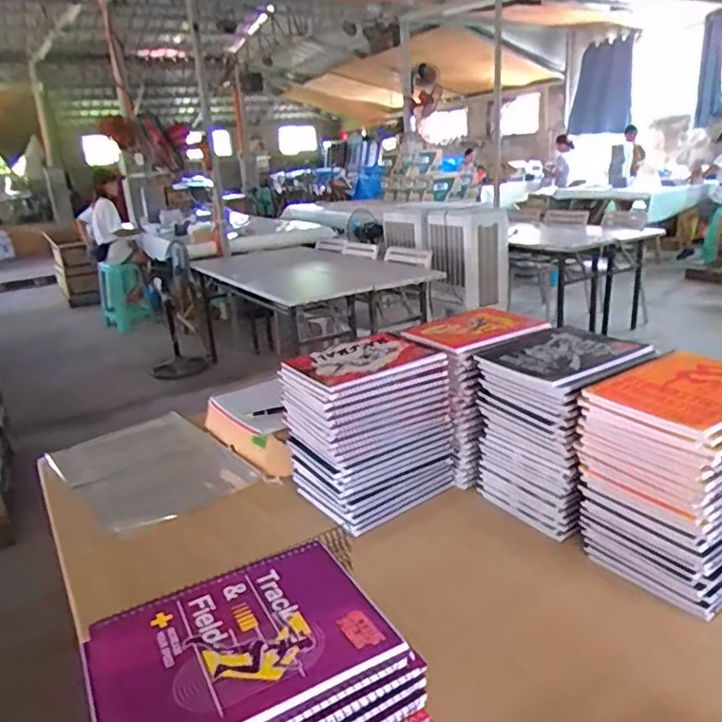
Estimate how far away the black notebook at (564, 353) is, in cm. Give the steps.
Opposite edges: (479, 363), (640, 342)
Real size ≈ 23.8 cm
Size in pixels = √((640 - 479)² + (363 - 342)²) = 162 px
Focal length ≈ 590 px
Distance = focal length · real size / size in pixels = 590 · 23.8 / 162 = 86.7 cm
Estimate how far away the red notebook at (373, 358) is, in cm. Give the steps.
Opposite edges: (280, 375), (445, 356)
Real size ≈ 25.3 cm
Size in pixels = √((445 - 280)² + (375 - 356)²) = 166 px
Distance = focal length · real size / size in pixels = 590 · 25.3 / 166 = 89.9 cm
